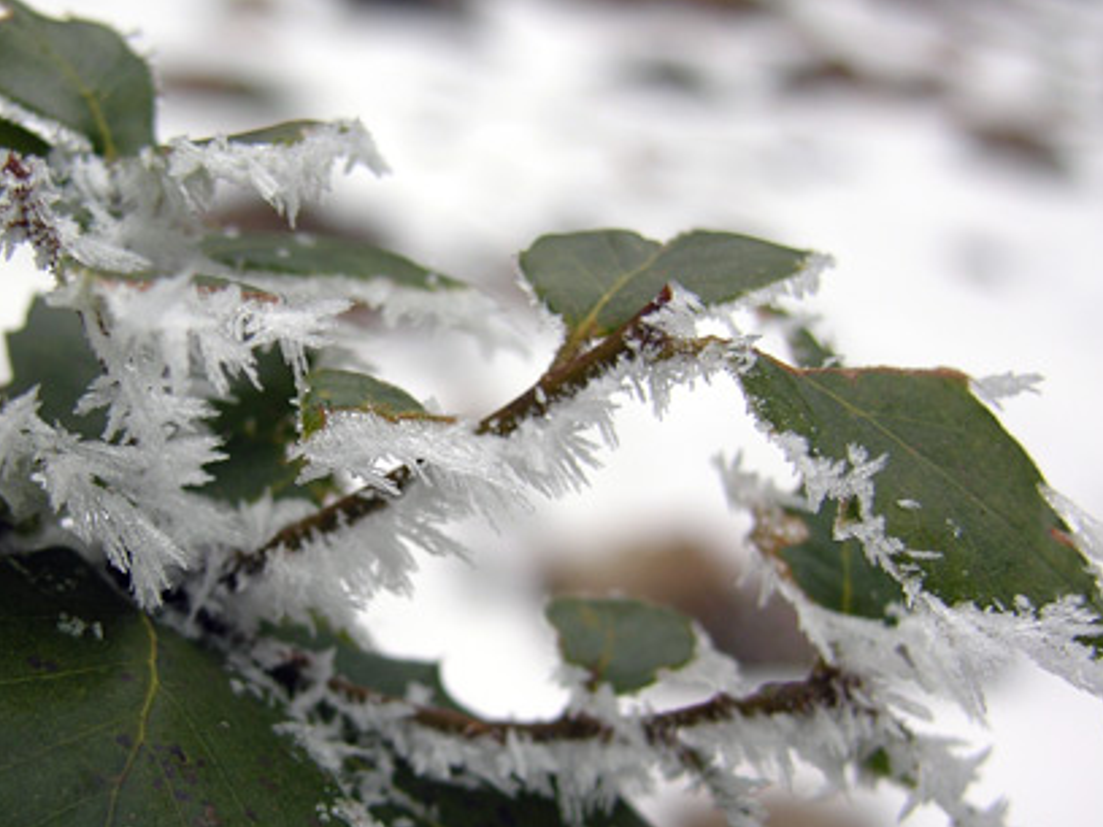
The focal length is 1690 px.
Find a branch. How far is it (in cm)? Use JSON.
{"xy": [655, 725], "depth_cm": 14.9}
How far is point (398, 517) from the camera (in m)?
0.130
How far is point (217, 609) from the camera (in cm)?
14.2
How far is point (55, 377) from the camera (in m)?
0.140
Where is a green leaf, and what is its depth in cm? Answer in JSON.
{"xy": [98, 801], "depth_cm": 11.8}
